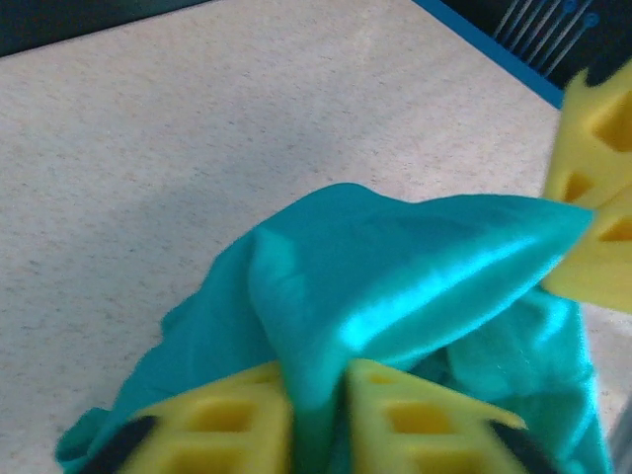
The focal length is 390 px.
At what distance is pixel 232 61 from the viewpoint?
0.50 m

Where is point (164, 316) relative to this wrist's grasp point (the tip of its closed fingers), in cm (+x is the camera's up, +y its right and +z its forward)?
(-3.2, -12.7, 22.4)

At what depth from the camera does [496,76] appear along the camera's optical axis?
0.59 meters

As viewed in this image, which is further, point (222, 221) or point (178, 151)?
point (178, 151)

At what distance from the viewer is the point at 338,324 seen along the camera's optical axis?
0.258ft

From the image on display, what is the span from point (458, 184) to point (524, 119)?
18.6cm

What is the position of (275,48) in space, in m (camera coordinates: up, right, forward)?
(0.259, -0.057, 0.529)

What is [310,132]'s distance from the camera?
0.46 m

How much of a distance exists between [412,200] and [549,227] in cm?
37.0

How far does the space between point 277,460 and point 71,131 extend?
450mm

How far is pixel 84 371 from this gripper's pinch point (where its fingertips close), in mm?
279

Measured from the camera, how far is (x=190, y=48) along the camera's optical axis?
1.638 ft

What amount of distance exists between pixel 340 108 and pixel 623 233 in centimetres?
45.4

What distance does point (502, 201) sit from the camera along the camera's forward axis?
82mm

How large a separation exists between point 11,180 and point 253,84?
0.923ft

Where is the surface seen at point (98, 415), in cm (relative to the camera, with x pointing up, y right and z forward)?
(-12.9, -15.7, 27.3)

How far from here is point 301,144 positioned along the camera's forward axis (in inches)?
17.68

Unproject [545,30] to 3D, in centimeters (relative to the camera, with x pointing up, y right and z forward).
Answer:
(32.0, 35.6, 58.9)

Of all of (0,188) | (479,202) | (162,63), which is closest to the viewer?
(479,202)

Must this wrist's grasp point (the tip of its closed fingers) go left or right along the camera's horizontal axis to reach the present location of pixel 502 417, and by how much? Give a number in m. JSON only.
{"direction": "right", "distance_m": 0.030}

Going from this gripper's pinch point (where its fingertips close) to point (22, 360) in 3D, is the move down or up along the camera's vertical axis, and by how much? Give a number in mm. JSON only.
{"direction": "down", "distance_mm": 61}

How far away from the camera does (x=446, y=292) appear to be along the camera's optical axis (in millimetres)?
79

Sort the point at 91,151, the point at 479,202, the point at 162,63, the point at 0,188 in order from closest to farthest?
the point at 479,202 → the point at 0,188 → the point at 91,151 → the point at 162,63

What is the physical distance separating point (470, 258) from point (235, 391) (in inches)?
2.07

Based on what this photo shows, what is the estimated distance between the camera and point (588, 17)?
21.38 inches

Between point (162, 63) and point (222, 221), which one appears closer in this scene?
point (222, 221)

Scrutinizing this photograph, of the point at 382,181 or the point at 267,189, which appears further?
the point at 382,181
